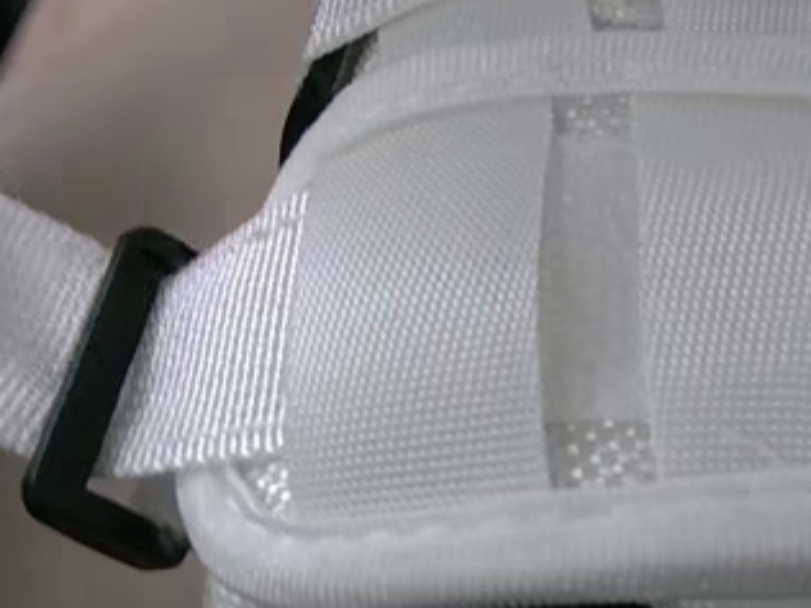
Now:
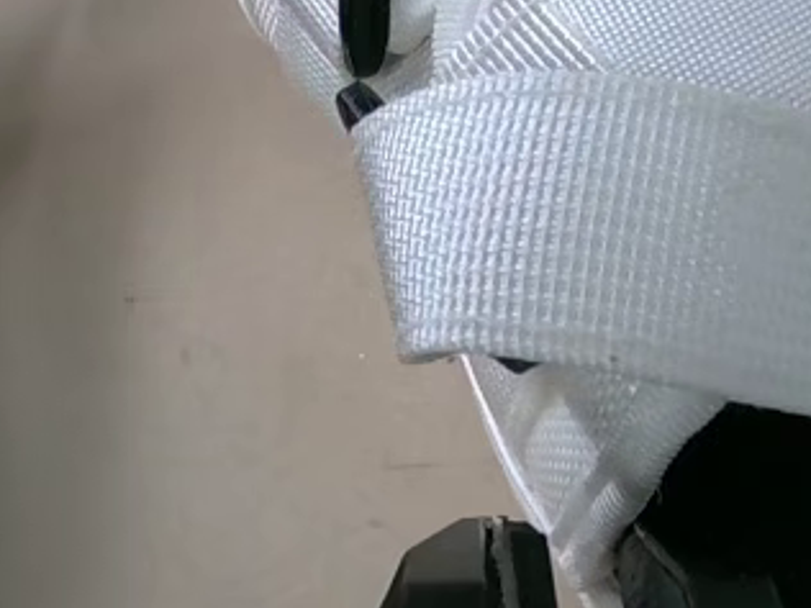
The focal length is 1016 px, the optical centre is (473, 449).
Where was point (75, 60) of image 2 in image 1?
[115, 139]
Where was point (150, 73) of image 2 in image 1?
[171, 165]
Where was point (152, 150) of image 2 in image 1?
hidden
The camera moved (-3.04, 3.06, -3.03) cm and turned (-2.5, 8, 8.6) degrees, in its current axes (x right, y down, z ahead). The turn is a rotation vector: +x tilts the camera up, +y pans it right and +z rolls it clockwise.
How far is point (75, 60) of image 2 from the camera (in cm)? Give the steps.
Match in image 1: (115, 139)
Lens distortion: small
Without the rotation = (115, 139) rotated by (2.5, -8, -8.6) degrees = (-111, 141)
Disparity in x = -111 - 75 = -186 px
Pixels from centre = -111 - 473 = -584 px
Depth = (focal length * move right - pixels from centre * move ahead) / disparity = (1016 * (-3.04) - (-584) * (-3.03)) / (-186) = (-3088.64 - 1769.52) / (-186) = -4858.16 / (-186) = 26.1 cm
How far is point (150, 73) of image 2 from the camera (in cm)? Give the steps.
Match in image 1: (171, 165)
Lens distortion: small
Without the rotation = (171, 165) rotated by (2.5, -8, -8.6) degrees = (-42, 162)
Disparity in x = -42 - 150 = -192 px
Pixels from centre = -42 - 473 = -515 px
Depth = (focal length * move right - pixels from centre * move ahead) / disparity = (1016 * (-3.04) - (-515) * (-3.03)) / (-192) = (-3088.64 - 1560.45) / (-192) = -4649.09 / (-192) = 24.2 cm
